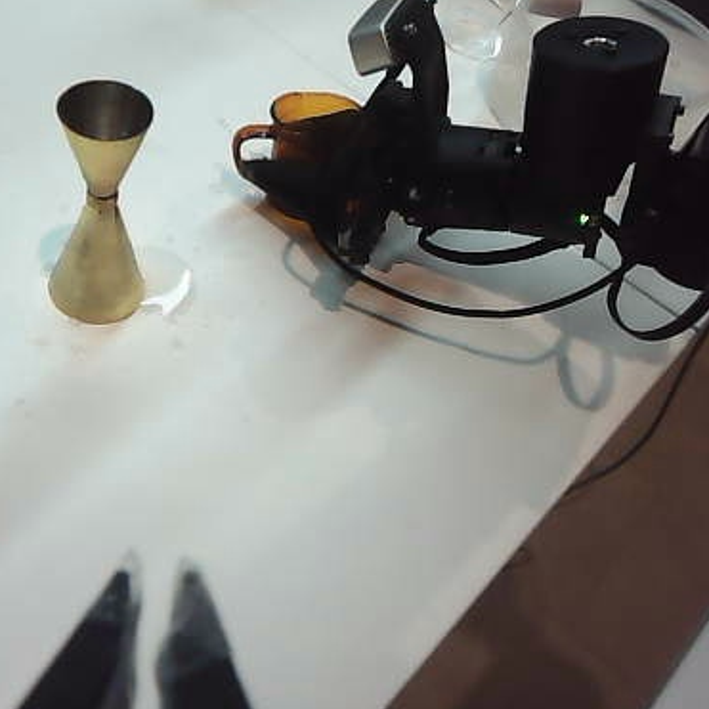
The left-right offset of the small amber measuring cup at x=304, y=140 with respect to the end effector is 4.2 cm right.
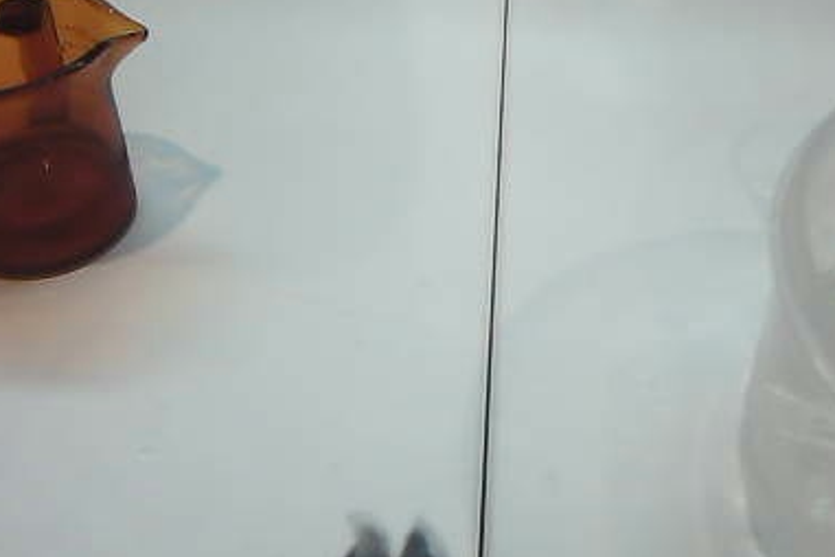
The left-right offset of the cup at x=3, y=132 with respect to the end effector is 11.1 cm left.
